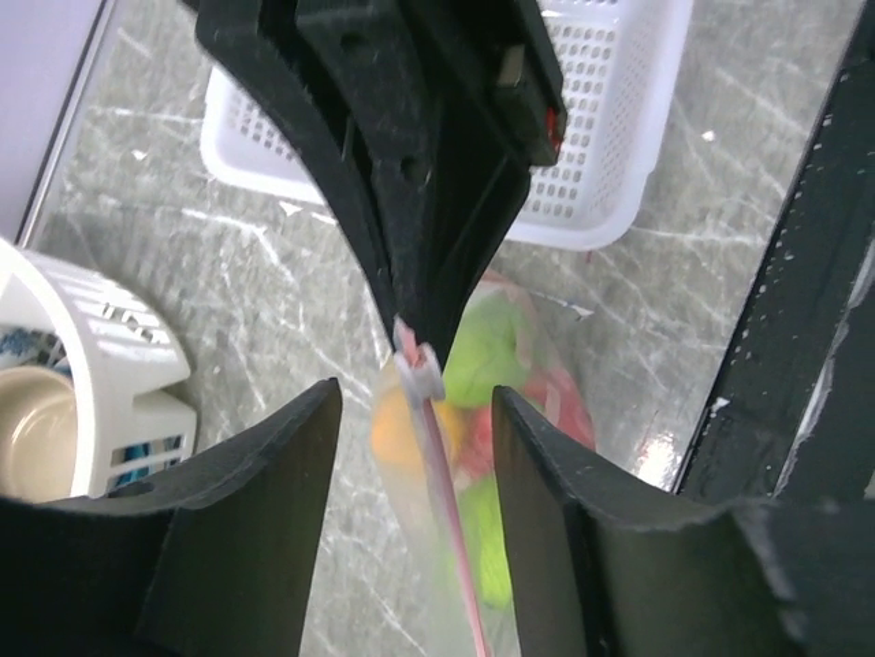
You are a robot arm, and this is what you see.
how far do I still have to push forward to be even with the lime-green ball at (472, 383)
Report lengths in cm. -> 9.4 cm more.
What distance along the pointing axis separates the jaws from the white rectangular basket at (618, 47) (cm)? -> 40.9 cm or so.
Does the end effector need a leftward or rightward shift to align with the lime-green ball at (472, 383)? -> Looks like right.
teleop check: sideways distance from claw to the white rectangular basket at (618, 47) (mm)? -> About 161 mm right.
